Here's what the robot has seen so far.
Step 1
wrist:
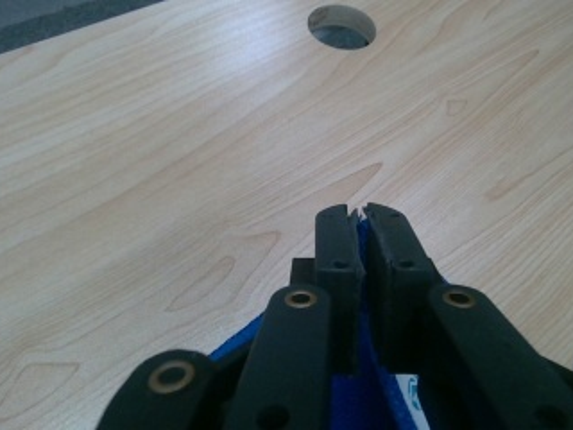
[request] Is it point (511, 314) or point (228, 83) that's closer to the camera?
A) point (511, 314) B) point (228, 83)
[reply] A
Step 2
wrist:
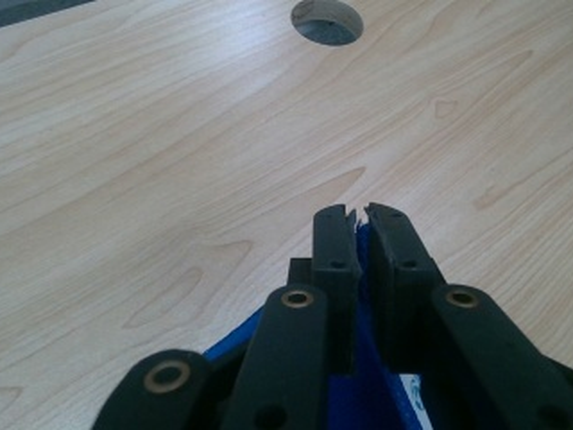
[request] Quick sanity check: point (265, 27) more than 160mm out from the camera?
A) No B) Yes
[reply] B
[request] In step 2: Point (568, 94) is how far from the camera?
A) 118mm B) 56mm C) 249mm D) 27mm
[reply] C
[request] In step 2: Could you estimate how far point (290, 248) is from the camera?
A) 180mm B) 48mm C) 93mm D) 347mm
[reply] A
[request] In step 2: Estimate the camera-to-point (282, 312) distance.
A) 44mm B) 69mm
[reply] B
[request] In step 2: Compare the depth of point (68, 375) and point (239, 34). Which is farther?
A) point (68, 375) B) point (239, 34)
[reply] B
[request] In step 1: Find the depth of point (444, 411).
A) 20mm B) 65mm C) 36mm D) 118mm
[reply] B
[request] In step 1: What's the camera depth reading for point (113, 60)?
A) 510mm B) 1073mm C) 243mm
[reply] C
